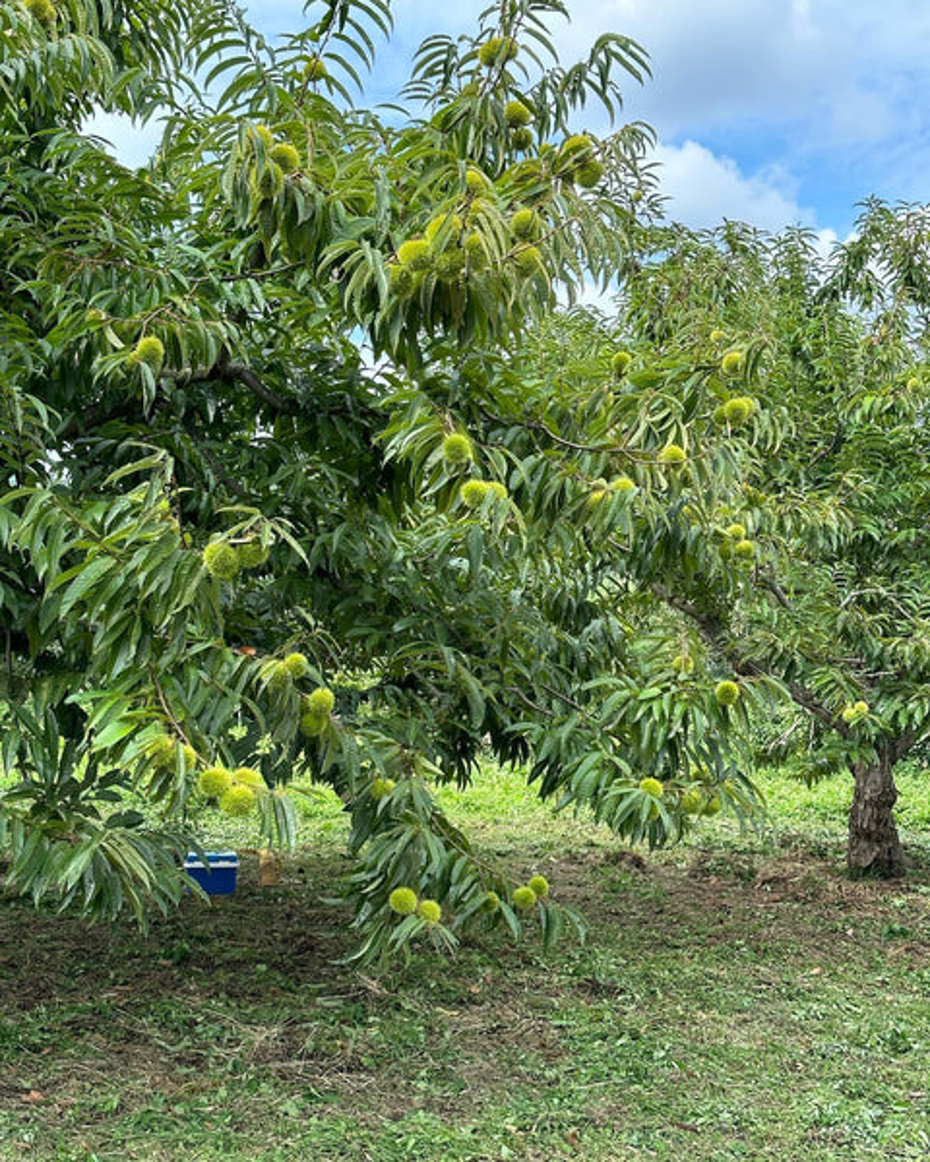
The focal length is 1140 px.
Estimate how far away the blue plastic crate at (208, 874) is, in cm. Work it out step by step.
Edges: (183, 865), (239, 865)
Actual size: about 27.5 cm
Apparent size = 239 - 183 = 56 px
Depth = focal length * actual size / apparent size = 1140 * 27.5 / 56 = 559.8 cm
